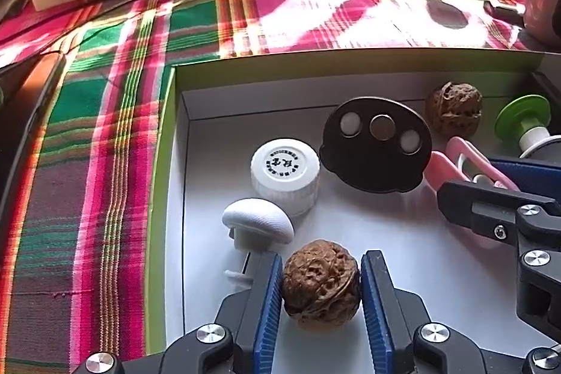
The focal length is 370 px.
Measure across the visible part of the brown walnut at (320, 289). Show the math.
True span ≈ 2.9 cm
Opposite edges: (318, 239), (322, 329)
Apparent span = √((322 - 318)² + (329 - 239)²) = 90 px
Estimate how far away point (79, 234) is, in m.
0.137
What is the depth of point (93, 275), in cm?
12.5
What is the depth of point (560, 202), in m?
0.124
